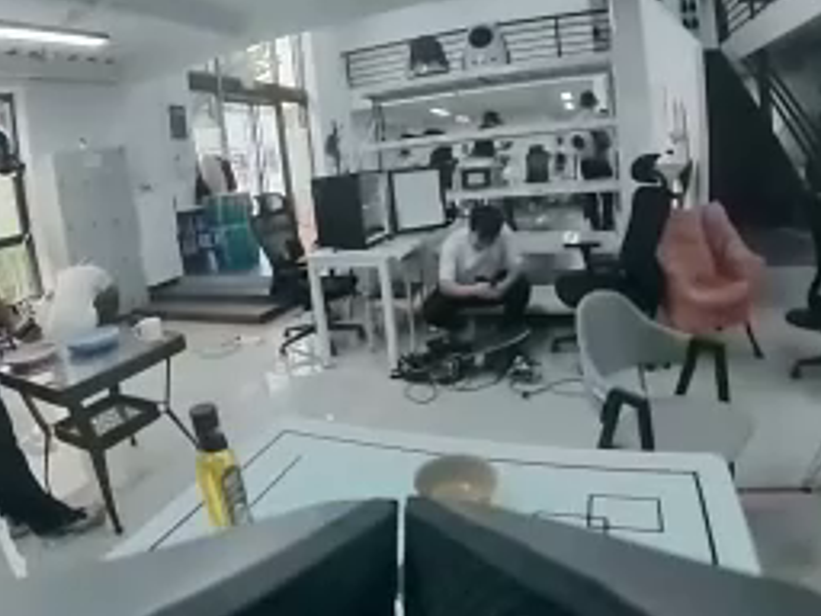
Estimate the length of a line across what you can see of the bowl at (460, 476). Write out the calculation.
Physical size ≈ 11.4 cm
Opposite edges: (415, 479), (495, 479)
Size in the image = 495 − 415 = 80 px
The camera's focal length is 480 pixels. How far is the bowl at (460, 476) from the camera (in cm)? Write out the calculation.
Depth = focal length × physical size / size in the image = 480 × 11.4 / 80 = 68.4 cm
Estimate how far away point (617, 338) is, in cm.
149.3
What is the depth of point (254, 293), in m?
4.734
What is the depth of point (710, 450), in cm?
113.8
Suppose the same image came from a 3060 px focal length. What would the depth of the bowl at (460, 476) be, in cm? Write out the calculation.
Depth = focal length × physical size / size in the image = 3060 × 11.4 / 80 = 436.1 cm
